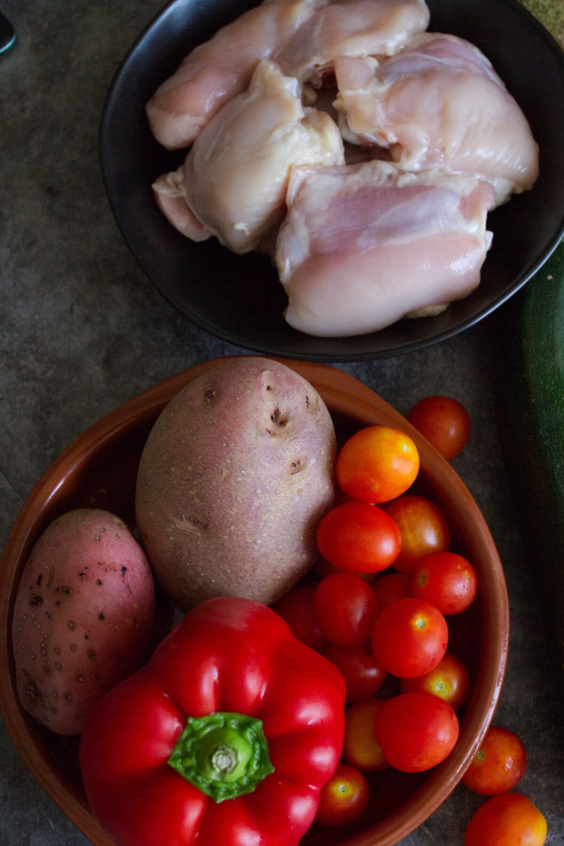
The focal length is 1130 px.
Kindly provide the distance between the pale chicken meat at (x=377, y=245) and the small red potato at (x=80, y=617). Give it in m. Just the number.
0.185
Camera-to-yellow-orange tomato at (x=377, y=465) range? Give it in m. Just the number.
0.421
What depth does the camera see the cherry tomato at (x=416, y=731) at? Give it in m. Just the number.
0.401
